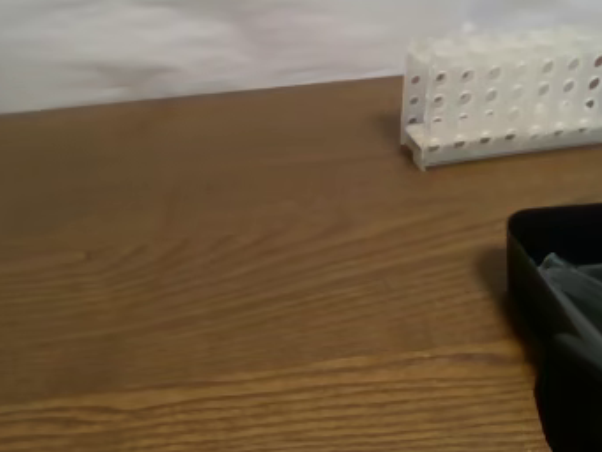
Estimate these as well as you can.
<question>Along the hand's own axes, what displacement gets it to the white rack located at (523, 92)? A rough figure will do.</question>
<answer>20 centimetres right, then 8 centimetres down, then 37 centimetres forward.</answer>
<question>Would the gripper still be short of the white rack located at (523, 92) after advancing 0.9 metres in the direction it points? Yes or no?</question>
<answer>no</answer>
